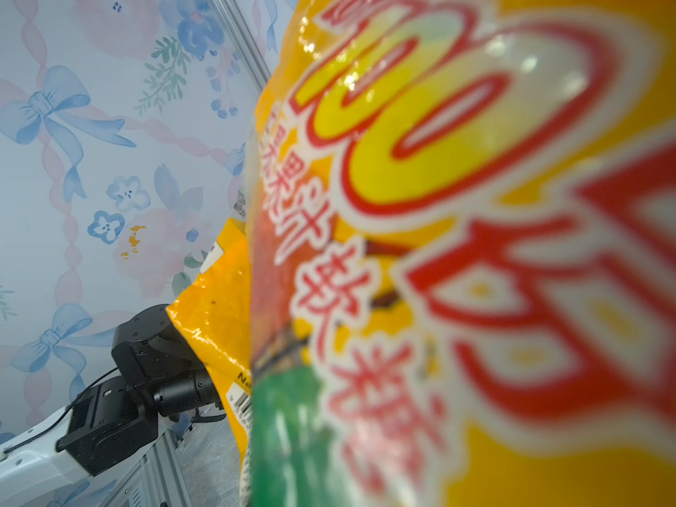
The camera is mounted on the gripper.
Looking through the camera, pixel (176, 373) is about 29.4 cm away.
Looking through the camera, pixel (57, 289) is about 48.4 cm away.
Looking through the camera, pixel (141, 366) is about 27.1 cm away.
Looking through the camera, pixel (158, 331) is about 27.0 cm away.
Looking through the camera, pixel (207, 36) is about 59.6 cm away.
Looking through the camera, pixel (103, 478) is about 60.9 cm away.
The estimated distance from pixel (57, 289) to pixel (40, 360) is 13.8 cm.
The estimated depth of pixel (40, 360) from the camera is 48.8 cm.
